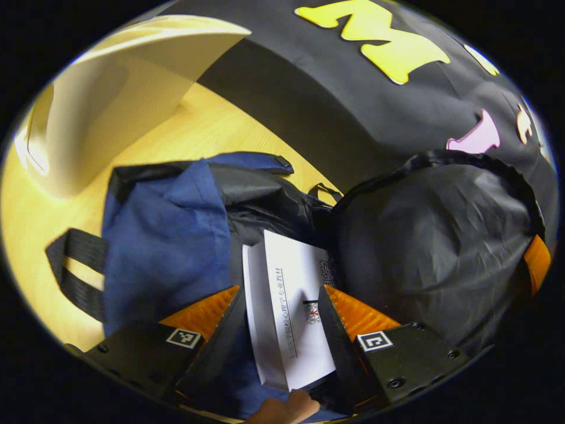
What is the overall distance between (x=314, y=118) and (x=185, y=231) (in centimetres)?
38.7

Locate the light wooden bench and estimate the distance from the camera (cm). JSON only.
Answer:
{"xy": [195, 129], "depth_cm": 22.6}

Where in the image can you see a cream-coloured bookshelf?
[106, 112]

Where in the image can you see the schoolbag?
(165, 241)

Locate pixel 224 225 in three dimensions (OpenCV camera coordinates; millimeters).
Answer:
(-46, 12, 142)

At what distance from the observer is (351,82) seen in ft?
0.960

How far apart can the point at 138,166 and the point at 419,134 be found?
50.8cm

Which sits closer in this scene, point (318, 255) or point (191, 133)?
point (318, 255)

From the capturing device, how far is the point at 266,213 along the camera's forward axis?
185mm

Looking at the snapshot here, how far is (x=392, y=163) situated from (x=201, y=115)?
454mm

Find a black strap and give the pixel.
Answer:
(75, 271)

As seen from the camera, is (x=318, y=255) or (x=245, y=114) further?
(x=245, y=114)

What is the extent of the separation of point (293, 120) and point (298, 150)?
93 mm

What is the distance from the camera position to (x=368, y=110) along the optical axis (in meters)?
0.329

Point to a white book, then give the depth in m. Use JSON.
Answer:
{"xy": [292, 306], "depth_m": 0.125}

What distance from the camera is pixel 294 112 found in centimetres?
36.7

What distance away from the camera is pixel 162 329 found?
0.056 m

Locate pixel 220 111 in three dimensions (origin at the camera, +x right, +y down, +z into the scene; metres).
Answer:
(-0.122, -0.223, 0.301)

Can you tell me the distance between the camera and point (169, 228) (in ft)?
0.362

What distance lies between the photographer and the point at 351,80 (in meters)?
0.290

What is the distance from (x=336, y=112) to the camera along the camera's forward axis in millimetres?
349

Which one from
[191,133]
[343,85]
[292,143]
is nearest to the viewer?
[191,133]
